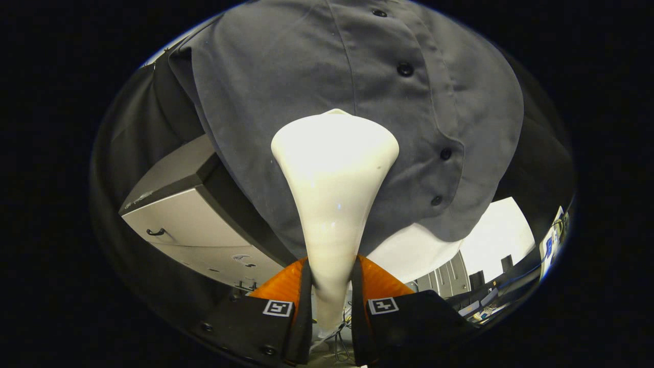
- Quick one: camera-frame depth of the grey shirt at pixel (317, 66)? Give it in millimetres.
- 97 mm
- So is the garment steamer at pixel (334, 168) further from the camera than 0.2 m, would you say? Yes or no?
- no
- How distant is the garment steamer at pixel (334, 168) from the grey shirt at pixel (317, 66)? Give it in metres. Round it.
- 0.10 m
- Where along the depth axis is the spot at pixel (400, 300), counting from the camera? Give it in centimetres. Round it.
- 6 cm
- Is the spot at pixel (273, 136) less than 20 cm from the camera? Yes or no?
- yes
